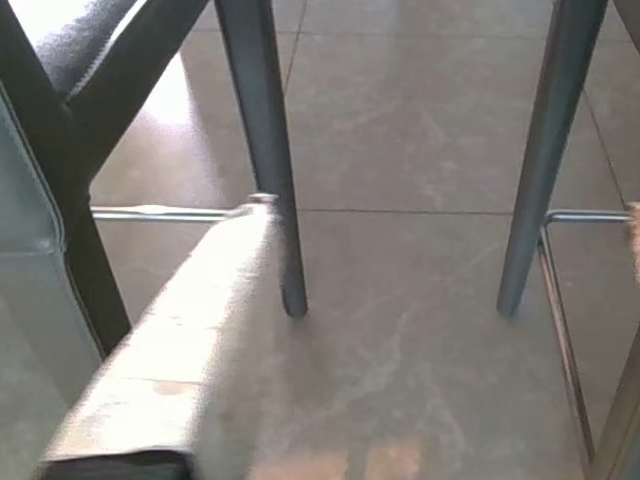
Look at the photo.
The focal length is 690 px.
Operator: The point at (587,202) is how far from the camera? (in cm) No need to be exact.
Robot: 110 cm
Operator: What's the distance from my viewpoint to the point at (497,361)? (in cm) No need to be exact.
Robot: 88 cm
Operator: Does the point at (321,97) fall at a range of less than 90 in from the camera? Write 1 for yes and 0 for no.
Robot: 1
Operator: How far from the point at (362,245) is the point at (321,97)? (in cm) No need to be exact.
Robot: 42 cm
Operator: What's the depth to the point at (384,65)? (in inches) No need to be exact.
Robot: 56 in
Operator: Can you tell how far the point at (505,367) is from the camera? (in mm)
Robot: 866 mm
